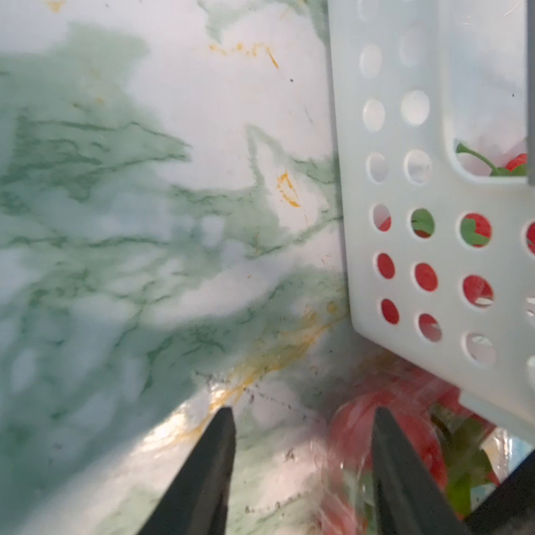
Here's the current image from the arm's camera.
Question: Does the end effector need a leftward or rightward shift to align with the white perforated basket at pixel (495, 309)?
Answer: The white perforated basket at pixel (495, 309)? right.

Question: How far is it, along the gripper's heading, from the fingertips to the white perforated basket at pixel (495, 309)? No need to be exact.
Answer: 1 cm ahead.

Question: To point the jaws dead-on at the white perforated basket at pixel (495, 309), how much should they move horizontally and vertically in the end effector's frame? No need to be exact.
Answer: It's 5 cm to the right and 3 cm up in the gripper's frame.

